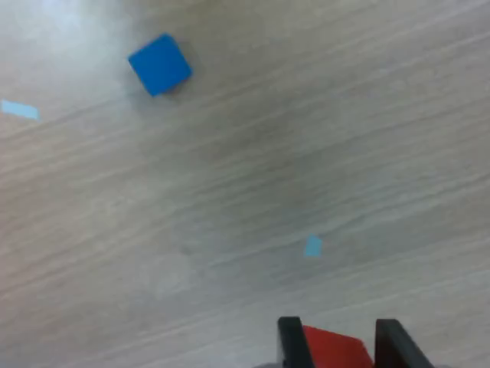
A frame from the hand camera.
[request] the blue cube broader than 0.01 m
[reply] Yes.
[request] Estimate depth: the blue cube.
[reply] Depth: 0.264 m.
